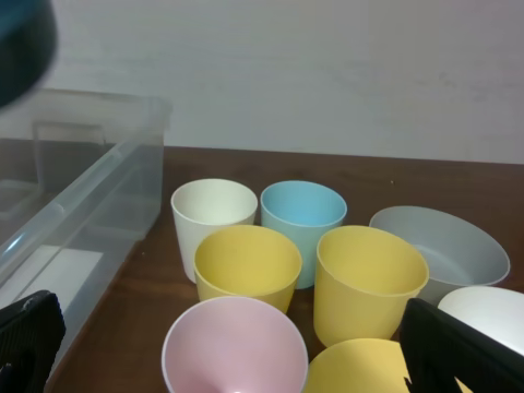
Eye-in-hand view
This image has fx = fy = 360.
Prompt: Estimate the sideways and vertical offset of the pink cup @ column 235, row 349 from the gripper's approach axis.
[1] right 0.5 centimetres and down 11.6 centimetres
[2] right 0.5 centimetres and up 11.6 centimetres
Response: [1] right 0.5 centimetres and down 11.6 centimetres

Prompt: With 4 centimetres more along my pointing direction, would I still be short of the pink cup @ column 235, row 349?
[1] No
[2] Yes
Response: [2] Yes

